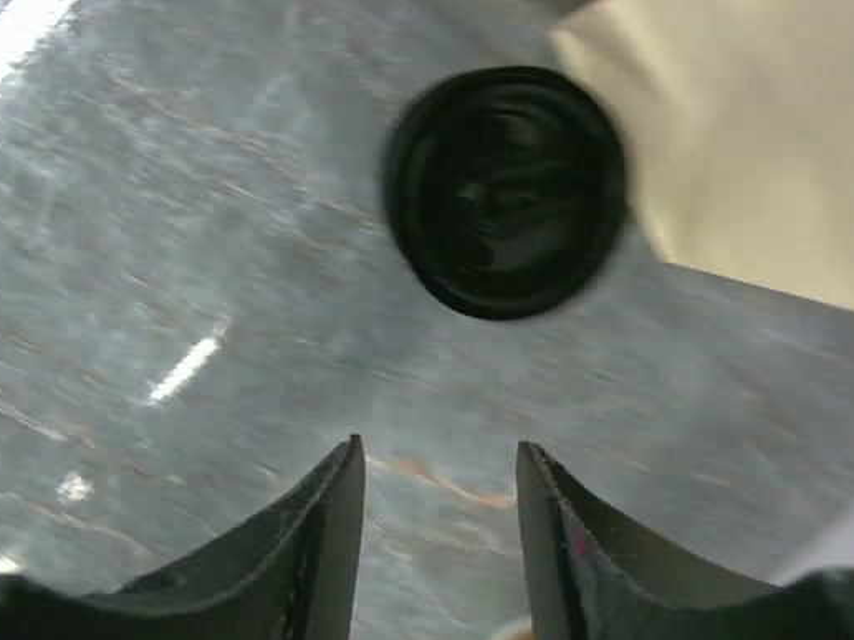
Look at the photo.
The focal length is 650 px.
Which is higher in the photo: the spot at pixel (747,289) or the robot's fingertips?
In the photo, the spot at pixel (747,289) appears higher than the robot's fingertips.

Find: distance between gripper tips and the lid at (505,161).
13.8 cm, roughly.

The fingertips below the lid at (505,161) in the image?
Yes.

